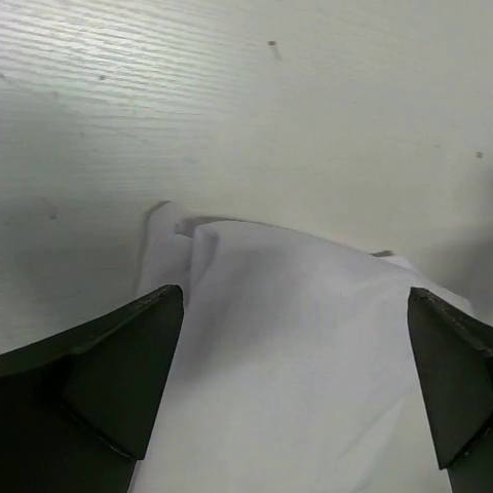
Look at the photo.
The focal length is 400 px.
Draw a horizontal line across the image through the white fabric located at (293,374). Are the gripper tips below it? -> no
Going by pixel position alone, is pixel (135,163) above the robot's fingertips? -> yes
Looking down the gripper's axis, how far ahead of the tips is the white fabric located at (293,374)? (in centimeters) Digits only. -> 3.7
